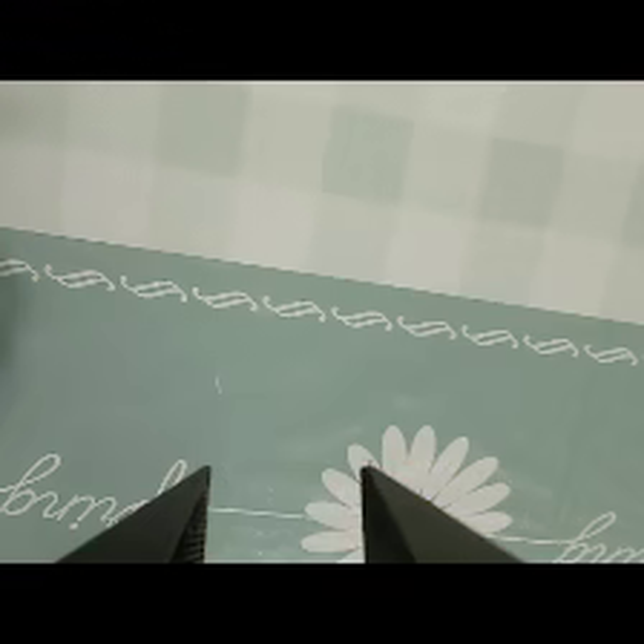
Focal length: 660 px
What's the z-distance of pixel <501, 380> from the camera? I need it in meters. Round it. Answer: Looks like 0.36 m.
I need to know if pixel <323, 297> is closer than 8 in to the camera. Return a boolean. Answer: False
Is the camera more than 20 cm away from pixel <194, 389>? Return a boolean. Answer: True
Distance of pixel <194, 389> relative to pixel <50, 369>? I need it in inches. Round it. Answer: approx 3 in
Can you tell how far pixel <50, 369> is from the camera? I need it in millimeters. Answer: Estimated at 332 mm.
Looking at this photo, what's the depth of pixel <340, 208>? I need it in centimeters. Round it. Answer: Its depth is about 33 cm.
